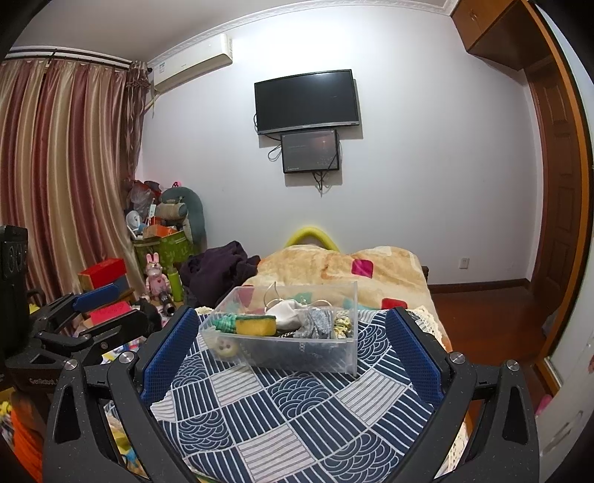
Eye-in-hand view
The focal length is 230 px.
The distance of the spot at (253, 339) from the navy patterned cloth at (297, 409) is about 12.0 centimeters.
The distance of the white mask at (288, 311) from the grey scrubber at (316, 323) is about 7.9 centimeters.
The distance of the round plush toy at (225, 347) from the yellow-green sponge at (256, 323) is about 7.6 centimeters.
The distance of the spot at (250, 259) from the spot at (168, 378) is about 99.5 centimeters.
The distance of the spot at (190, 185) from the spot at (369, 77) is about 171.8 centimeters.
